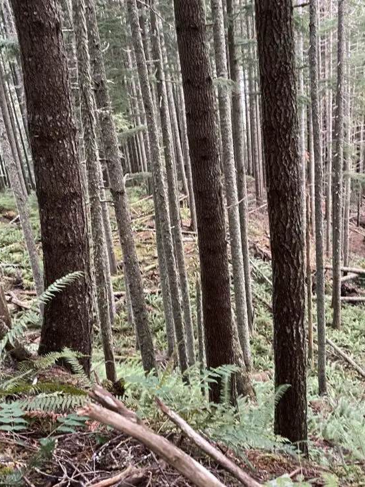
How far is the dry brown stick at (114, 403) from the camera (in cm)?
159.2
